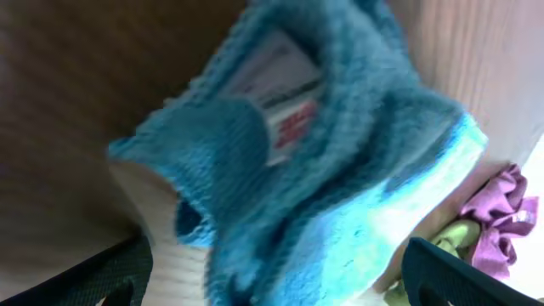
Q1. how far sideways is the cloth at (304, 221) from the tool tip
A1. Best guess: 0.9cm to the right.

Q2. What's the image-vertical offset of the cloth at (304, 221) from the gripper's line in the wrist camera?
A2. That's 2.6cm up, gripper frame.

